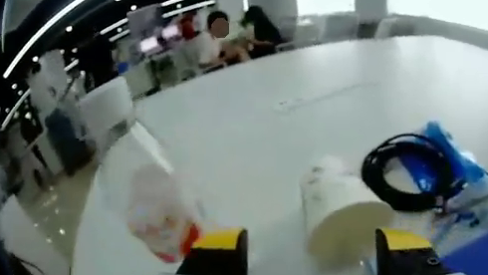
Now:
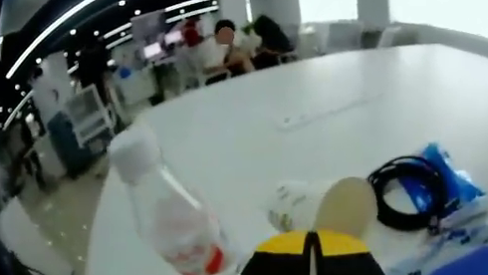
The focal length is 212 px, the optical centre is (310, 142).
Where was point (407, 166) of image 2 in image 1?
[408, 145]
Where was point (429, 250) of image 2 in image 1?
[437, 233]
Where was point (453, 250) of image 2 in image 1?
[462, 233]
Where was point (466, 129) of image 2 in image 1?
[467, 112]
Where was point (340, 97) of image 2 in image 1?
[336, 81]
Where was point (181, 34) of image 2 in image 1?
[178, 28]
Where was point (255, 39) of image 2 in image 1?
[251, 31]
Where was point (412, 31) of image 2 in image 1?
[410, 23]
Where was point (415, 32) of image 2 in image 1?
[413, 24]
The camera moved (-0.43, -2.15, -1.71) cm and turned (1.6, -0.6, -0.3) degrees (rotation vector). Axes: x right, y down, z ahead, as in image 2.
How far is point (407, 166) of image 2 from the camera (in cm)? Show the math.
Match in image 1: (408, 145)
Lens distortion: too large to triangulate
Estimated depth ~ 26.9 cm
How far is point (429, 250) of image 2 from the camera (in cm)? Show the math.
Match in image 1: (437, 233)
Lens distortion: too large to triangulate
Estimated depth ~ 17.5 cm
